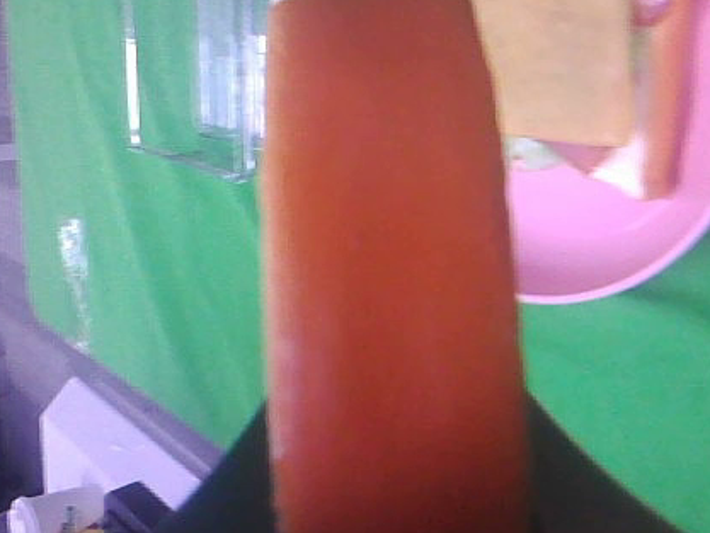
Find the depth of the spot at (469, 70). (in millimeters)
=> 69 millimeters
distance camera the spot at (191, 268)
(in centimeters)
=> 60.6 centimeters
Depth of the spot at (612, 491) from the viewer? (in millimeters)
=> 83 millimeters
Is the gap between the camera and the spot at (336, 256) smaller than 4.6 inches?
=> yes
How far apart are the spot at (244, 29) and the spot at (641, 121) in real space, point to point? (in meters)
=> 0.281 meters
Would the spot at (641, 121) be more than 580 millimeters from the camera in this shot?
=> no
